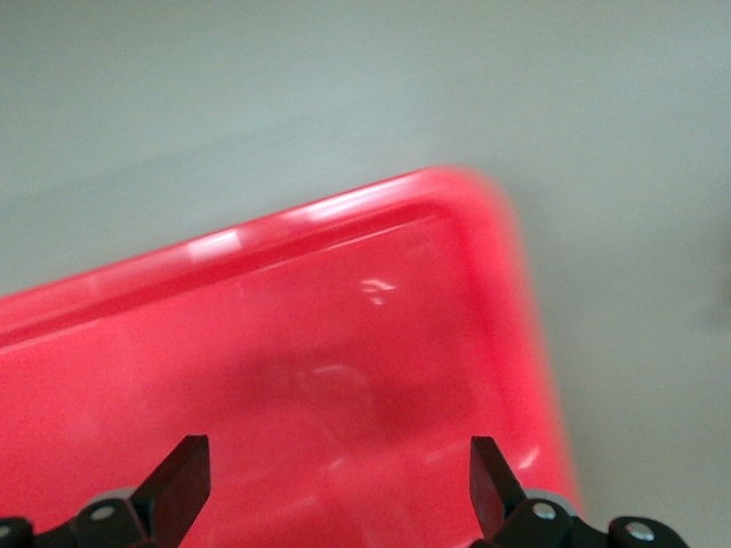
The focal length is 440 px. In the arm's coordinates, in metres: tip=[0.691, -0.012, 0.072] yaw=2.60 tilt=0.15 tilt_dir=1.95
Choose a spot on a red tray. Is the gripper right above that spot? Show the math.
Red tray: at (340, 336)
Spot straight below the gripper: (332, 369)
Offset right in the picture: about 0.004 m
Offset up in the picture: about 0.018 m
Picture right, in the arm's axes = (cos(yaw), sin(yaw)) = (cos(2.60), sin(2.60)) = (-0.857, 0.516)
Picture up, in the arm's axes = (-sin(yaw), cos(yaw)) = (-0.516, -0.857)
Move = offset right * picture right + offset up * picture up = 0.004 * (-0.857, 0.516) + 0.018 * (-0.516, -0.857) = (-0.013, -0.013) m
Target = tip + move = (0.691, -0.012) + (-0.013, -0.013) = (0.678, -0.025) m
Length of the move = sqrt((-0.013)^2 + (-0.013)^2) = 0.018 m
Lined up (within 0.02 m)? 0.018 < 0.02, so yes
